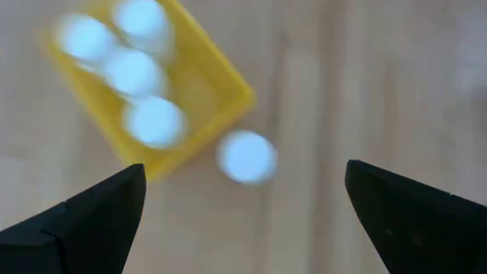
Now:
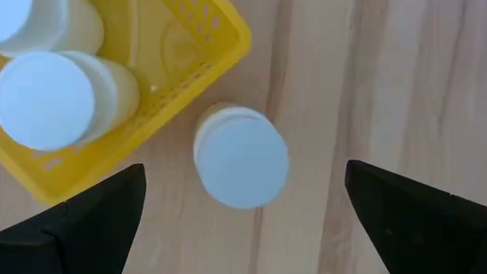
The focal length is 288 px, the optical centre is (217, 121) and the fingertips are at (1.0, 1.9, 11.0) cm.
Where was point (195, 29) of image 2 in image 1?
[218, 87]
